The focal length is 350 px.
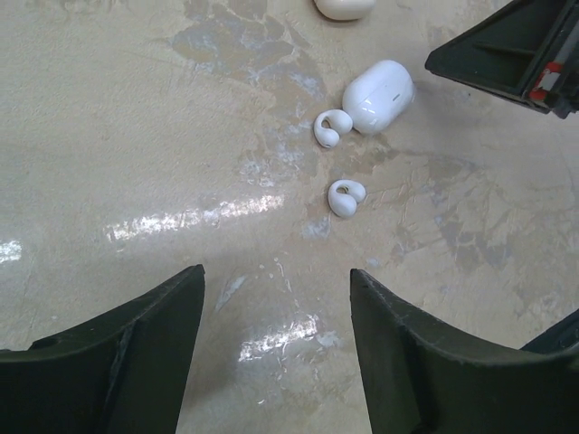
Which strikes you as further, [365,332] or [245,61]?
[245,61]

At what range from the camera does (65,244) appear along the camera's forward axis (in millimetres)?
163

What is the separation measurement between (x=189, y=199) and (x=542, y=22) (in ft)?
0.76

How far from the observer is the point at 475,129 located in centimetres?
32.2

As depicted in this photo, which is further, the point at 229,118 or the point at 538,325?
the point at 538,325

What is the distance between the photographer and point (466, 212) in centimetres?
29.5

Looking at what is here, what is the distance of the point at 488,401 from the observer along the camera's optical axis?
0.167ft

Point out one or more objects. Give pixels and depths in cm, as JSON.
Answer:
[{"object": "charging case", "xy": [377, 96], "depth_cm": 23.9}]

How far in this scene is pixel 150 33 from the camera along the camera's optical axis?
0.20 metres

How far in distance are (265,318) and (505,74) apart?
8.39 inches

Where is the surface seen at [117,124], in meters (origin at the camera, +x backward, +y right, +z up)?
(-0.184, -0.093, 0.050)

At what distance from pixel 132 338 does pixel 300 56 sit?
222 mm

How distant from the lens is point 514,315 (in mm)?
298

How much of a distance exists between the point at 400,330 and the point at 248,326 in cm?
12.6

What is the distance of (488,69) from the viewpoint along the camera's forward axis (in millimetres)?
230

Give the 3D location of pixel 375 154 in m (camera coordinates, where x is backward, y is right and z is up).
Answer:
(-0.261, 0.060, 0.049)

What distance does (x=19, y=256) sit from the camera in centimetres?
15.5

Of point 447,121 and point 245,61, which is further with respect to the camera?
point 447,121
